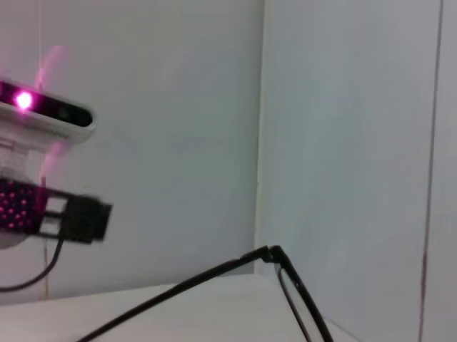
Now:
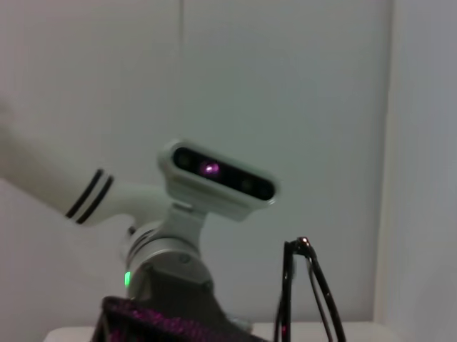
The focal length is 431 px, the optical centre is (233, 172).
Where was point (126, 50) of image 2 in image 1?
out of view
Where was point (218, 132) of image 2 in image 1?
[83, 95]
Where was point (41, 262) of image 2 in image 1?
out of view
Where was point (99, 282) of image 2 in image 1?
out of view
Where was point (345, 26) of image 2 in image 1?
out of view
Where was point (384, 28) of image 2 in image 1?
out of view
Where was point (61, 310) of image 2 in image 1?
out of view
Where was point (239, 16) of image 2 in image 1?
out of view
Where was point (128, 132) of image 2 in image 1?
out of view
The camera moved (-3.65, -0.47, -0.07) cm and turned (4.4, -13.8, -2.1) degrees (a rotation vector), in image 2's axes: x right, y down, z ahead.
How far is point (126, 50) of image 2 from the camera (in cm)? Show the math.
Match in image 1: out of view, so can't triangulate
Estimated depth ~ 68.9 cm
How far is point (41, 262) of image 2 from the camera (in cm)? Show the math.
Match in image 1: out of view, so can't triangulate
Estimated depth ~ 71.0 cm
